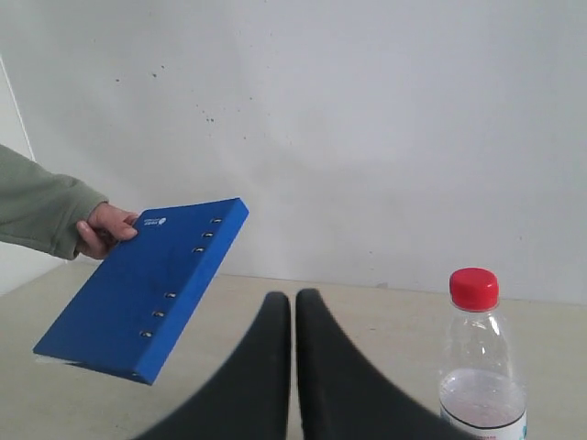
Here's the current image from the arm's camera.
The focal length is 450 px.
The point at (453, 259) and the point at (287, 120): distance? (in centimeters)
35.3 centimeters
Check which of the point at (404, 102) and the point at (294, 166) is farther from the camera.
The point at (294, 166)
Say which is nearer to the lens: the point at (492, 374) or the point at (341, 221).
The point at (492, 374)
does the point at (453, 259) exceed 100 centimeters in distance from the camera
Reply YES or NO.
NO
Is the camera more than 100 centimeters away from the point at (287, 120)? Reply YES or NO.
NO
